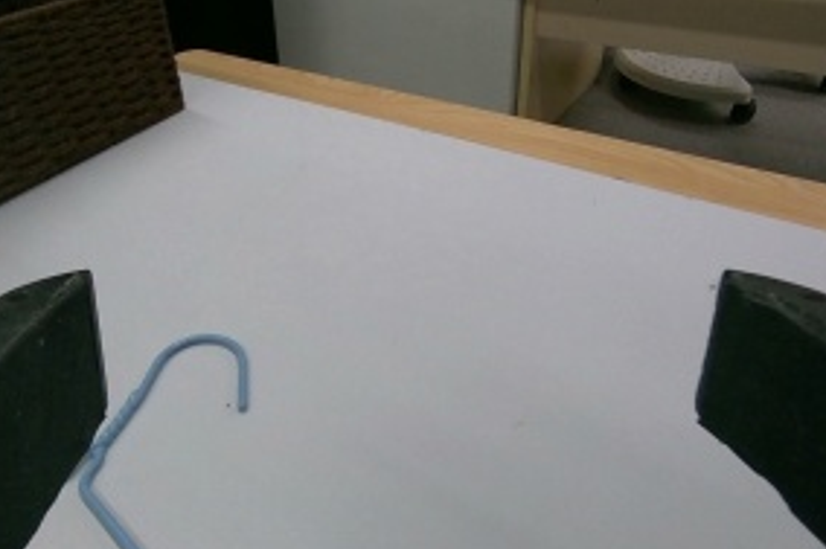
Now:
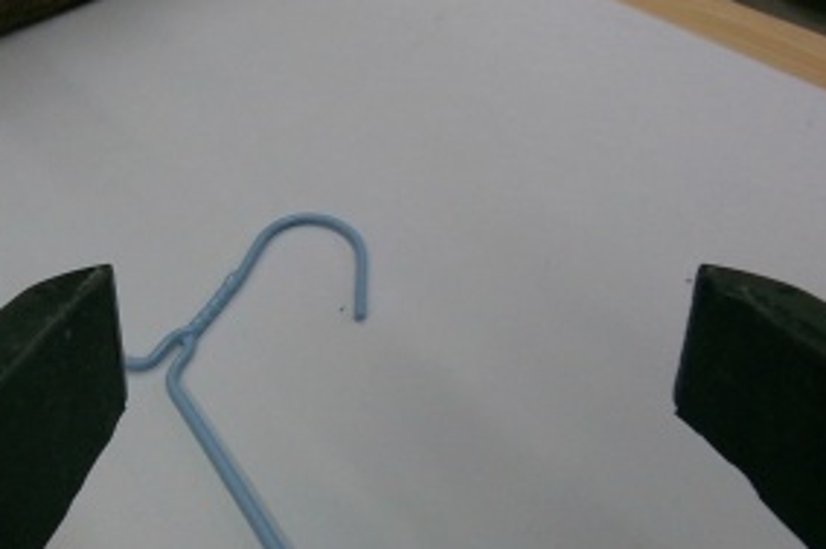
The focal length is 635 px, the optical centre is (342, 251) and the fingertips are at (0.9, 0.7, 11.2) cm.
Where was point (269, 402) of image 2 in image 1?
[169, 490]
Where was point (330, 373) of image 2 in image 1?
[221, 458]
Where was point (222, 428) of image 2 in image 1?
[129, 518]
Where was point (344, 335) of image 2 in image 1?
[232, 426]
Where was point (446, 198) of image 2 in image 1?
[313, 305]
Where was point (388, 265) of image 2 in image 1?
[270, 366]
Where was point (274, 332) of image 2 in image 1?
[173, 433]
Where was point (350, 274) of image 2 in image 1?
[235, 376]
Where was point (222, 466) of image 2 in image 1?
out of view
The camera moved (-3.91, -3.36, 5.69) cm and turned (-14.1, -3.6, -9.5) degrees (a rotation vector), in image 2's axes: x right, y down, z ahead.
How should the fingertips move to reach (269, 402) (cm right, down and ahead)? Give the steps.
Match in image 1: (169, 490)
Lens distortion: small
Without the rotation = (169, 490) rotated by (14.1, 3.6, 9.5) degrees = (197, 296)
Shift in y = 296 - 402 = -106 px
Pixels from centre = 296 - 251 = 45 px
Depth = (focal length × move down - pixels from centre × move ahead) / shift = (635 × (-3.36) - 45 × 5.69) / (-106) = (-2133.6 - 256.05) / (-106) = -2389.65 / (-106) = 22.5 cm
Right of the camera = (x - centre x) × depth / focal length = (269 - 342) × 22.5 / 635 = -2.6 cm
Down from the camera = (y - centre y) × depth / focal length = (402 - 251) × 22.5 / 635 = 5.4 cm
Offset = (right, down, depth) - fingertips = (-2.6, 5.4, 22.5) - (0.9, 0.7, 11.2) = (-3.5, 4.7, 11.3) cm
Between the fingers? no
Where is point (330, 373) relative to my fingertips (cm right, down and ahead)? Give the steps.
Match in image 1: (221, 458)
Lens distortion: small
Without the rotation = (221, 458) rotated by (14.1, 3.6, 9.5) degrees = (248, 276)
Shift in y = 276 - 373 = -97 px
Pixels from centre = 276 - 251 = 25 px
Depth = (focal length × move down - pixels from centre × move ahead) / shift = (635 × (-3.36) - 25 × 5.69) / (-97) = (-2133.6 - 142.25) / (-97) = -2275.85 / (-97) = 23.5 cm
Right of the camera = (x - centre x) × depth / focal length = (330 - 342) × 23.5 / 635 = -0.4 cm
Down from the camera = (y - centre y) × depth / focal length = (373 - 251) × 23.5 / 635 = 4.5 cm
Offset = (right, down, depth) - fingertips = (-0.4, 4.5, 23.5) - (0.9, 0.7, 11.2) = (-1.3, 3.8, 12.3) cm
Between the fingers? no
